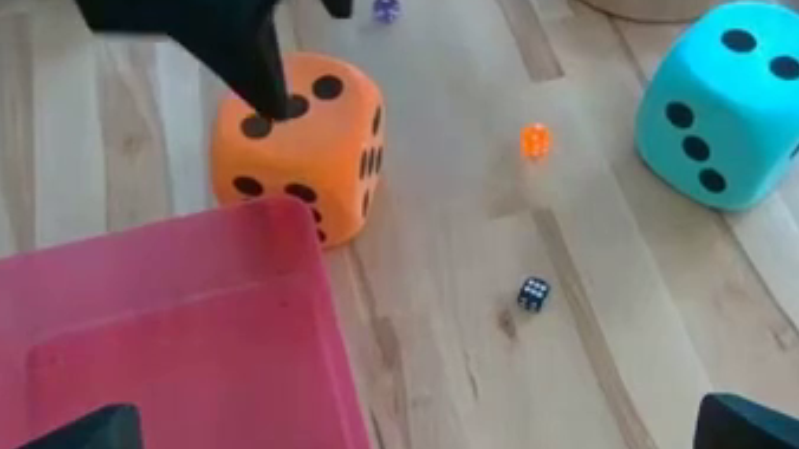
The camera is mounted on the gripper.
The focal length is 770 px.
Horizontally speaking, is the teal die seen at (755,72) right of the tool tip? Yes.
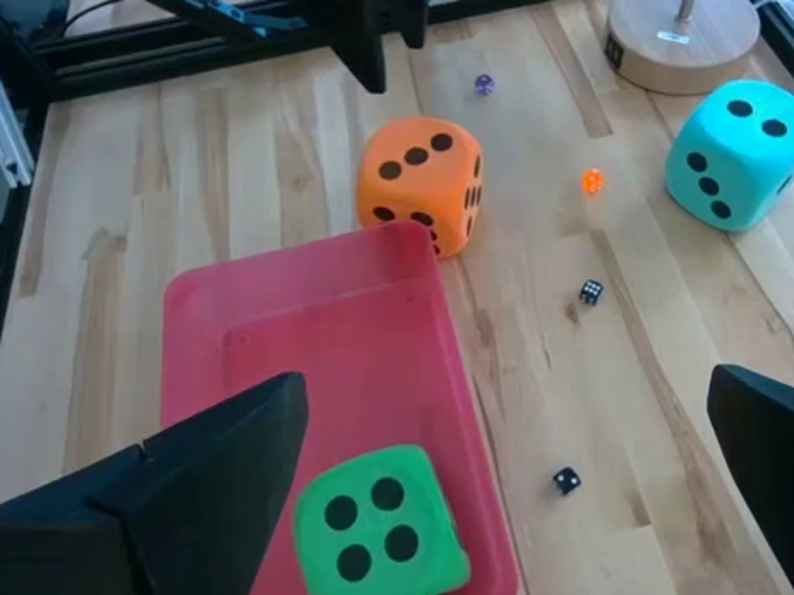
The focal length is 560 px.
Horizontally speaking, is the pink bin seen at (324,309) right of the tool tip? No.
